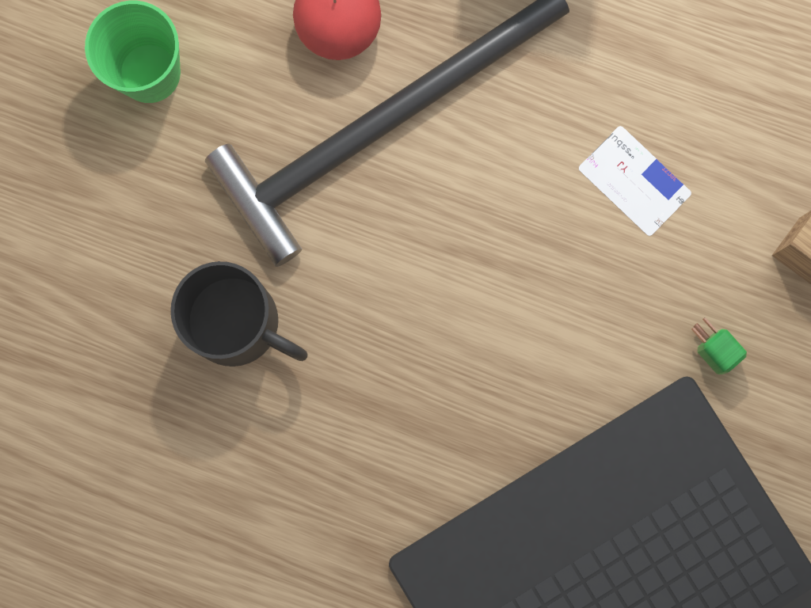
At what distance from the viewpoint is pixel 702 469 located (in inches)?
45.12

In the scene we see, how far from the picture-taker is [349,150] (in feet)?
3.836

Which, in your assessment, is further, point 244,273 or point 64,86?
point 64,86

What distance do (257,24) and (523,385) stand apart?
392 mm

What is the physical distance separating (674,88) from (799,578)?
429 millimetres

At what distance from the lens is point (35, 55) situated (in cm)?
120.2

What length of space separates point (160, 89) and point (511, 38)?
30.1cm

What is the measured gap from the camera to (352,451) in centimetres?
116.0

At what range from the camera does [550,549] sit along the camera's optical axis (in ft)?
3.735

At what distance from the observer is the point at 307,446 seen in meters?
1.161

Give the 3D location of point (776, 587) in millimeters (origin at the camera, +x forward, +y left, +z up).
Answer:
(1134, -306, -234)

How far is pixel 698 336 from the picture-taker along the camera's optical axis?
45.20 inches

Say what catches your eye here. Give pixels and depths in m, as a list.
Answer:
- cup (135,51): 1.198 m
- hammer (365,131): 1.168 m

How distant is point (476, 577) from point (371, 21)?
0.471 m

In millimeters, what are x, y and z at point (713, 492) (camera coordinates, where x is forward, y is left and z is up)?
(1144, -257, -157)

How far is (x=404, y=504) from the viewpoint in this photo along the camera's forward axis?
1.155 m
